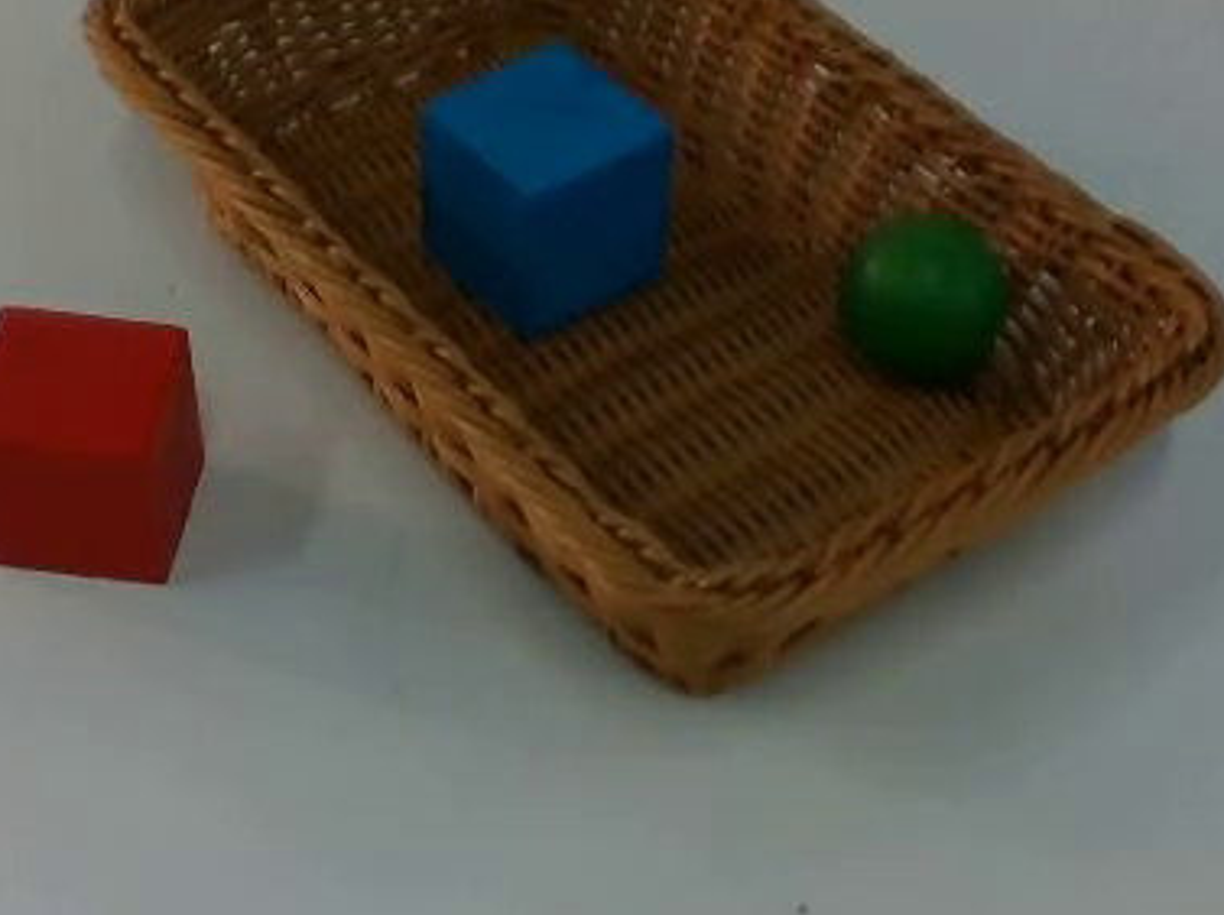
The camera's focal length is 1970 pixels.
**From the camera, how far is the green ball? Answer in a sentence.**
It's about 509 millimetres away.

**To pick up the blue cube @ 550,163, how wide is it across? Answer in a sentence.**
That'd be about 77 millimetres.

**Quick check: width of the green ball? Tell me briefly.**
roughly 43 millimetres

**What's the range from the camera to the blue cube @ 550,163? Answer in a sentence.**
That's 512 millimetres.

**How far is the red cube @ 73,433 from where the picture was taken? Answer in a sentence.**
It's about 467 millimetres away.

